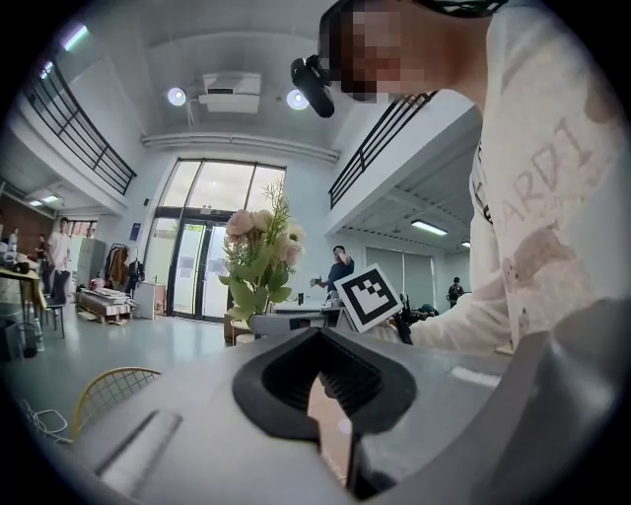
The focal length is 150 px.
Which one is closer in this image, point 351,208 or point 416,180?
point 416,180

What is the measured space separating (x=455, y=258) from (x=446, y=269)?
1.929ft

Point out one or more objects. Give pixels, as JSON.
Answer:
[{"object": "flowers", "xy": [259, 257]}]

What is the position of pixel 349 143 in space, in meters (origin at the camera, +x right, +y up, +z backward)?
(0.804, 2.703, -3.140)

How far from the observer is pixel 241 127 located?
3113 millimetres

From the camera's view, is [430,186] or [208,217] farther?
[208,217]

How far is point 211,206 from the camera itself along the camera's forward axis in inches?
125.99

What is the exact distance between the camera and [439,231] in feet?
8.29

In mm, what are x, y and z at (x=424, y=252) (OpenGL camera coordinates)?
(3840, 2, -4646)

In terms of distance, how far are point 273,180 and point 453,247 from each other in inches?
267.55

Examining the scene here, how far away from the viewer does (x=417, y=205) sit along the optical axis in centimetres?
208.8

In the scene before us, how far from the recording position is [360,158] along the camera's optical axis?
2.42 m

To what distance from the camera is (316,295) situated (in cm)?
330.0

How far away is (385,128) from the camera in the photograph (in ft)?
5.73

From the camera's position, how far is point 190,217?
2992 millimetres

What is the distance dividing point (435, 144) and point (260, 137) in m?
3.82

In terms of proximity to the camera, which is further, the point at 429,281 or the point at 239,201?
the point at 429,281

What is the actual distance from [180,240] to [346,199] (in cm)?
390.9
